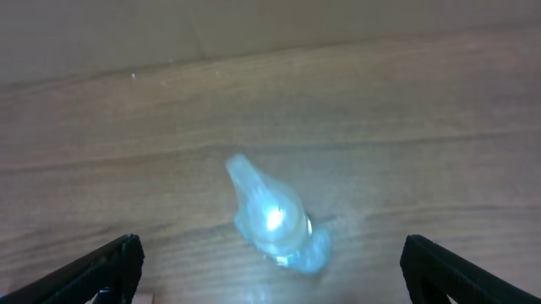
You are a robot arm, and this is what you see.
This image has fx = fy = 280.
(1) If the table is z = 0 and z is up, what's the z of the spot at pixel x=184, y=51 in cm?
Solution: Its height is 2.2 cm.
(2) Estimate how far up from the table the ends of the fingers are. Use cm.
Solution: I'd estimate 21.4 cm.
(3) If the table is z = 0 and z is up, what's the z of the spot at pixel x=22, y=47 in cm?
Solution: It's 7.0 cm up.
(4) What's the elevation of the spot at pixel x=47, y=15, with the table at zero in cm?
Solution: It's 11.1 cm up.
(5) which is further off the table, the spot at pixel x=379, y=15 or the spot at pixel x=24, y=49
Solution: The spot at pixel x=24, y=49 is higher.
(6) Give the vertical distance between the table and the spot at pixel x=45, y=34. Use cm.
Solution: Its height is 8.5 cm.
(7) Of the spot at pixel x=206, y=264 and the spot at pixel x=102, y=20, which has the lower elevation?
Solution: The spot at pixel x=206, y=264 is lower.
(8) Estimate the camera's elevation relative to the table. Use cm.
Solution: It's 31.4 cm up.
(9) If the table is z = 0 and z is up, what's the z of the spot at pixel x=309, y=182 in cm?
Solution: Its height is 0.0 cm.
